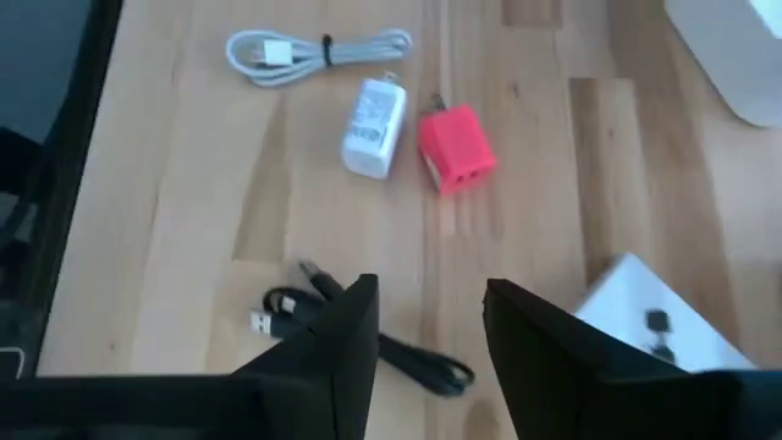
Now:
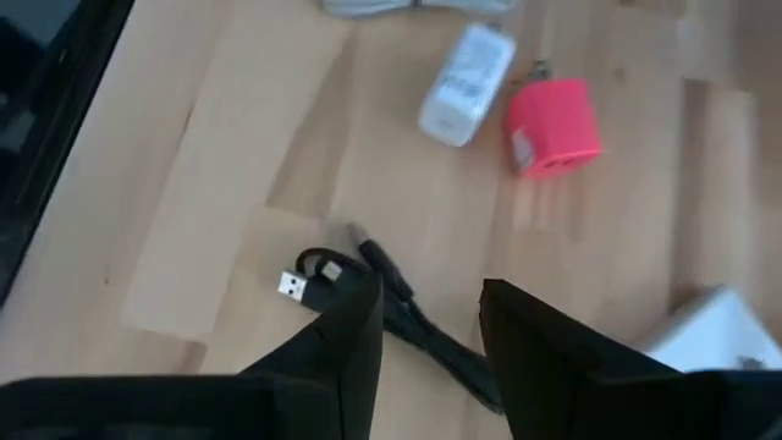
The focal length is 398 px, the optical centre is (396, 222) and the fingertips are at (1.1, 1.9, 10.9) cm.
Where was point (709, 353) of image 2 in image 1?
[621, 312]
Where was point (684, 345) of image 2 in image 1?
[601, 307]
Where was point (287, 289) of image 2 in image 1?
[258, 325]
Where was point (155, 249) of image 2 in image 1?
[148, 313]
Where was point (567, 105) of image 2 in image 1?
[459, 130]
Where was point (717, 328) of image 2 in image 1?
[625, 288]
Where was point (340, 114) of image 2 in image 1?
[280, 171]
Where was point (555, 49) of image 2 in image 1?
[453, 77]
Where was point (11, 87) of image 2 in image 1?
[17, 188]
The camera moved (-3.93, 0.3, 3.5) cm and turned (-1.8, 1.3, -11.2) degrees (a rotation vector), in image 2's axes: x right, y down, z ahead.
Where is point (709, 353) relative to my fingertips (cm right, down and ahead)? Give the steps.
Match in image 1: (621, 312)
Lens distortion: small
Without the rotation = (621, 312) rotated by (1.8, -1.3, 11.2) degrees = (588, 338)
Disparity in x = 588 - 709 = -121 px
Pixels from centre = 588 - 396 = 192 px
Depth = (focal length × move right - pixels from centre × move ahead) / disparity = (398 × (-3.93) - 192 × 3.5) / (-121) = (-1564.14 - 672) / (-121) = -2236.14 / (-121) = 18.5 cm
Right of the camera ≈ 14.7 cm
Down from the camera ≈ 6.2 cm
From the fingertips = (right, down, depth) - fingertips = (14.7, 6.2, 18.5) - (1.1, 1.9, 10.9) = (13.6, 4.3, 7.6) cm
Between the fingers? no
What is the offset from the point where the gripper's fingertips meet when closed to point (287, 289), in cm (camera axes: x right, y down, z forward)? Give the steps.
Match in image 1: (258, 325)
Lens distortion: small
Without the rotation = (258, 325) rotated by (1.8, -1.3, 11.2) degrees = (233, 283)
Disparity in x = 233 - 287 = -54 px
Pixels from centre = 233 - 396 = -163 px
Depth = (focal length × move right - pixels from centre × move ahead) / disparity = (398 × (-3.93) - (-163) × 3.5) / (-54) = (-1564.14 - (-570.5)) / (-54) = -993.64 / (-54) = 18.4 cm
Right of the camera = (x - centre x) × depth / focal length = (287 - 396) × 18.4 / 398 = -5.0 cm
Down from the camera = (y - centre y) × depth / focal length = (289 - 222) × 18.4 / 398 = 3.1 cm
From the fingertips = (right, down, depth) - fingertips = (-5.0, 3.1, 18.4) - (1.1, 1.9, 10.9) = (-6.1, 1.2, 7.5) cm
Between the fingers? no
